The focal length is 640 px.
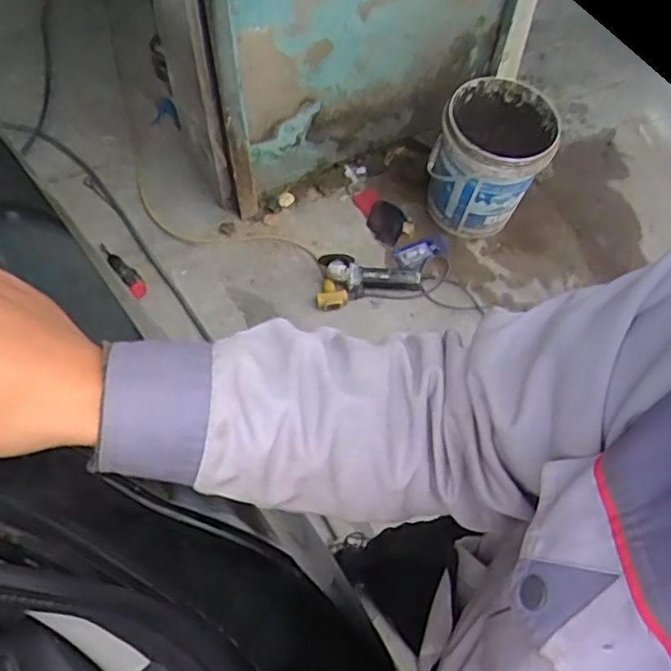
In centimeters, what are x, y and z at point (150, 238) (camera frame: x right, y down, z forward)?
(-51.1, -26.7, 177.0)

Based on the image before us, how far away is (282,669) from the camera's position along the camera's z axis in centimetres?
61.1

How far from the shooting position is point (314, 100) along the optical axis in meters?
1.63

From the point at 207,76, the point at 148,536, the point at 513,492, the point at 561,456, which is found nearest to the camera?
the point at 561,456

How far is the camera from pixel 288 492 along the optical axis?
365 millimetres

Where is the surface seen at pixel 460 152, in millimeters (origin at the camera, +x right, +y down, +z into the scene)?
(302, -442, 1545)

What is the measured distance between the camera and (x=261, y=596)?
58.5 cm

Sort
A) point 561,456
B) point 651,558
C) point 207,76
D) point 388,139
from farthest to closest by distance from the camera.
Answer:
point 388,139
point 207,76
point 561,456
point 651,558

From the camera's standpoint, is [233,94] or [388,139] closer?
[233,94]

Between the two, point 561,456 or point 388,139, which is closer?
point 561,456

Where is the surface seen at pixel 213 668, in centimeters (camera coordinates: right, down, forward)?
(-9.9, 27.1, 52.2)

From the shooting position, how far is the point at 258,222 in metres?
1.81

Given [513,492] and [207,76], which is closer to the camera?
[513,492]

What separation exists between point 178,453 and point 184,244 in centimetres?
149.8

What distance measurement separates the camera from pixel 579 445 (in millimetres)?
300

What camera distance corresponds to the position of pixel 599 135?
198.6cm

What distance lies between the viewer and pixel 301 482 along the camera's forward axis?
1.174 feet

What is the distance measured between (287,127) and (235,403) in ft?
4.68

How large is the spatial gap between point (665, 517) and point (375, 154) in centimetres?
177.5

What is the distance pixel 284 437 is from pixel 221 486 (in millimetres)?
50

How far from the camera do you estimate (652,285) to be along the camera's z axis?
30.2 centimetres

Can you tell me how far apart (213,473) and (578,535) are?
0.19 m

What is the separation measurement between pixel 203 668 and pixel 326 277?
1.25m
